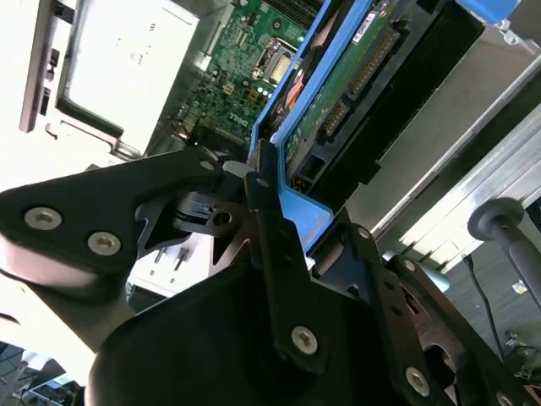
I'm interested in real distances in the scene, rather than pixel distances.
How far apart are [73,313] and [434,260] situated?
2.029 feet

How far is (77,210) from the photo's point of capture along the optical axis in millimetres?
73

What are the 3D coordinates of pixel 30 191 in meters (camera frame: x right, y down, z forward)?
(-0.051, -0.002, 0.071)

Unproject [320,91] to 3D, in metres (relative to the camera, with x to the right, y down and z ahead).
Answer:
(0.022, -0.046, 0.141)

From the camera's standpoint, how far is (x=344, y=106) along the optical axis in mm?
122

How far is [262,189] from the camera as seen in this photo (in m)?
0.12

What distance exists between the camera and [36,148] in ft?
0.99

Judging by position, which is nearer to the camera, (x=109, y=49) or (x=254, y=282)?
(x=254, y=282)

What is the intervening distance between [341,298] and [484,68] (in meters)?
0.34

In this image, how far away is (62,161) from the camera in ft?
1.02

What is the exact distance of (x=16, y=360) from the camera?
2.01 meters

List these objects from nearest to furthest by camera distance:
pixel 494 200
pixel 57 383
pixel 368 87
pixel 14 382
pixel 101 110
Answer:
pixel 368 87 < pixel 101 110 < pixel 494 200 < pixel 57 383 < pixel 14 382

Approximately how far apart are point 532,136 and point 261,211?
0.52 meters

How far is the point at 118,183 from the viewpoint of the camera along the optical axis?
0.281 feet

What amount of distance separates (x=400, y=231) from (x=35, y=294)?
1.052 ft

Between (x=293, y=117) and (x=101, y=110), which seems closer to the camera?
(x=293, y=117)

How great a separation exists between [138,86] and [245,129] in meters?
0.18

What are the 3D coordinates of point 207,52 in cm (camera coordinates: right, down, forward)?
(-7.3, -17.5, 39.4)

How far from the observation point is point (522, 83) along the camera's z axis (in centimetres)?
25.5

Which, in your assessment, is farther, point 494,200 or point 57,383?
point 57,383

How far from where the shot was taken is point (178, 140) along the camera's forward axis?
394mm

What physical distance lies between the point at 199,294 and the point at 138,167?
0.140 feet

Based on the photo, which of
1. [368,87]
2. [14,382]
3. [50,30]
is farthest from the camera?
[14,382]
